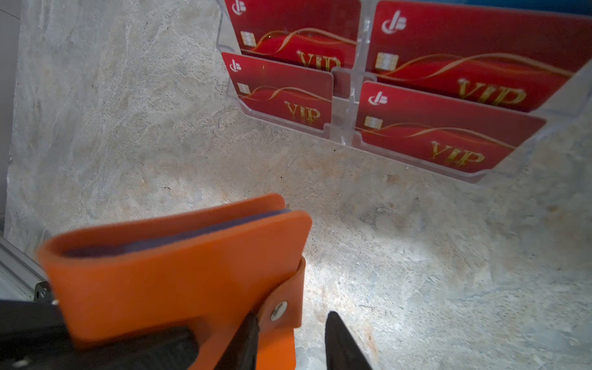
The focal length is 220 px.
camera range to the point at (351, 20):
11.9 cm
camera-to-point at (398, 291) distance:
16.6 cm
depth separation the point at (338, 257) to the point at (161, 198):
6.4 cm
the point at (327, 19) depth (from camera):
12.4 cm
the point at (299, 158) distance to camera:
19.4 cm
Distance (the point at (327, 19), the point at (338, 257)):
15.4 cm
